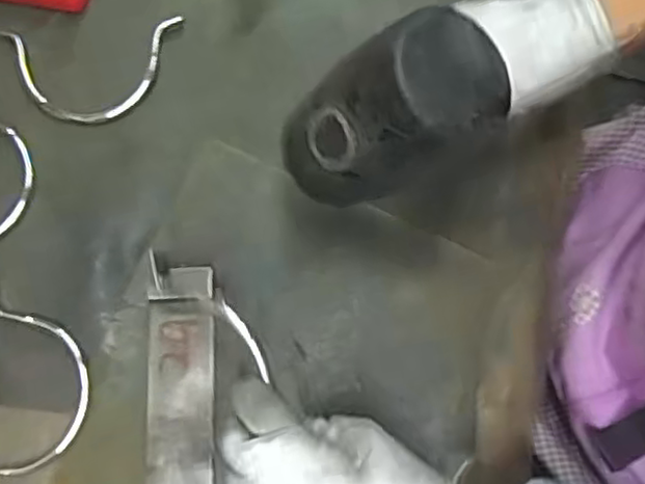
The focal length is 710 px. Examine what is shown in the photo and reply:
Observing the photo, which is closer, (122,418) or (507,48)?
(507,48)

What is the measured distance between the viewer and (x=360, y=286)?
0.439m

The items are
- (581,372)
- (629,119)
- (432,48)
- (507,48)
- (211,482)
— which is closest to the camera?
(432,48)

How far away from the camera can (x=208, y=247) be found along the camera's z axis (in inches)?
17.72

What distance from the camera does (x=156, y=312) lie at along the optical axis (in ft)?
1.411

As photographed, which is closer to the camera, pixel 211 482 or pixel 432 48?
pixel 432 48

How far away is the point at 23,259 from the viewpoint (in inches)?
17.52

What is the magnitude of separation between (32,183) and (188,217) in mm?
104

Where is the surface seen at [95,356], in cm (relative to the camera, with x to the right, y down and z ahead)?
(-14.0, 7.1, 43.4)

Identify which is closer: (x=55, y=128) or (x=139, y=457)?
(x=139, y=457)

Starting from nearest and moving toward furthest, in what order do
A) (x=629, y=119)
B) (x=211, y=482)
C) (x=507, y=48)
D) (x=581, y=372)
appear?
1. (x=507, y=48)
2. (x=211, y=482)
3. (x=581, y=372)
4. (x=629, y=119)

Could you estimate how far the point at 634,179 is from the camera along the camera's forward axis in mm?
483

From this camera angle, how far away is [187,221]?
457 millimetres

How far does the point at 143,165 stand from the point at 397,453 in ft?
0.828

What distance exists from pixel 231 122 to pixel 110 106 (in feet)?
0.269

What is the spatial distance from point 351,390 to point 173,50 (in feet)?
0.841

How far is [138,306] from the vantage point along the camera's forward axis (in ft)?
1.452

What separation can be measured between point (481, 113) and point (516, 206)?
17.1 cm

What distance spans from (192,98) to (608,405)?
328 millimetres

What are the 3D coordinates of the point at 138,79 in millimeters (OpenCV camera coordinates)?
(-124, -110, 476)

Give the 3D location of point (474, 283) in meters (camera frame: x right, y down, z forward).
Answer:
(0.094, 0.025, 0.440)

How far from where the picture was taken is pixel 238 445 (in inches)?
12.86

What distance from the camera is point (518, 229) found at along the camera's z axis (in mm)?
469
